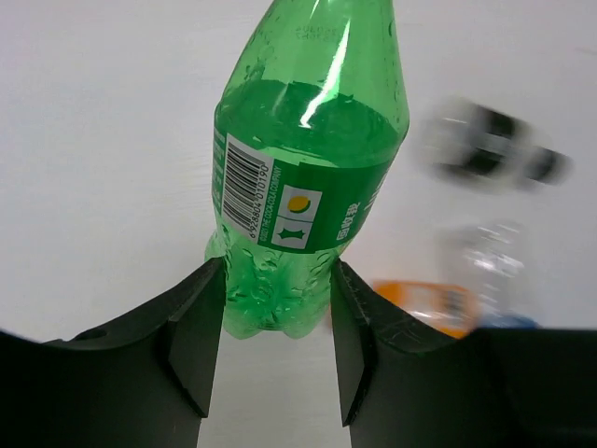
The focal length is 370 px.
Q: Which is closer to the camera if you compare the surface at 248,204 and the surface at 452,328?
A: The surface at 248,204.
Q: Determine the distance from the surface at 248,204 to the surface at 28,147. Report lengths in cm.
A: 35 cm.
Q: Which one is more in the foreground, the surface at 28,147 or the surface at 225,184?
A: The surface at 225,184.
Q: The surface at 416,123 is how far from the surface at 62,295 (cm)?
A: 40 cm.
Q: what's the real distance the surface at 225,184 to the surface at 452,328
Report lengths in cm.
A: 26 cm.
